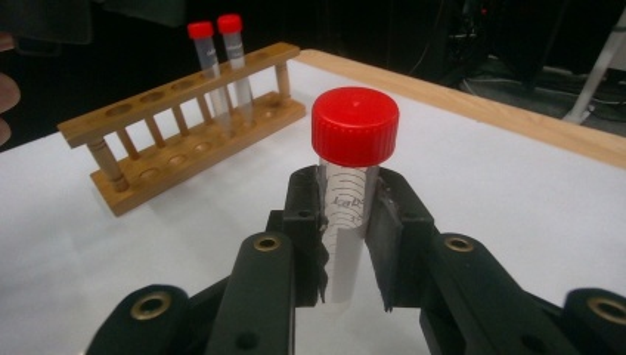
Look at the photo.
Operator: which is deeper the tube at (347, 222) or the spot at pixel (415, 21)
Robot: the spot at pixel (415, 21)
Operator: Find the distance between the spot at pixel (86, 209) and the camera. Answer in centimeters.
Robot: ~30.6 centimeters
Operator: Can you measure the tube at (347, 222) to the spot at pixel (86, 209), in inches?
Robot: ~12.7 inches
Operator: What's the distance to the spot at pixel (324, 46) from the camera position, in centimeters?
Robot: ~154.4 centimeters
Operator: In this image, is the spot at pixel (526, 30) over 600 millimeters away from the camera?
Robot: yes
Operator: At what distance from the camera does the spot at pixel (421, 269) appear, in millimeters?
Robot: ~75 millimeters
